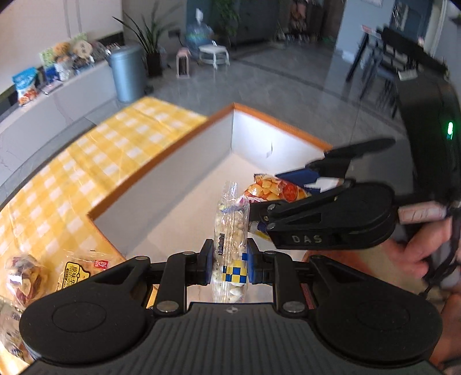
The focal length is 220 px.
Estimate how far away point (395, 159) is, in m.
0.122
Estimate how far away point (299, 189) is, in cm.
20.5
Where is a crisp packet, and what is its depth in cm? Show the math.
Pixel: (229, 277)
Edges: (213, 242), (246, 243)
Size in the image = sqrt((246 - 213)^2 + (243 - 242)^2) = 33 px
Real size: about 2.1 cm
Depth = focal length * real size / size in the image = 220 * 2.1 / 33 = 14.0 cm
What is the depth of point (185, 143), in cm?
28.4
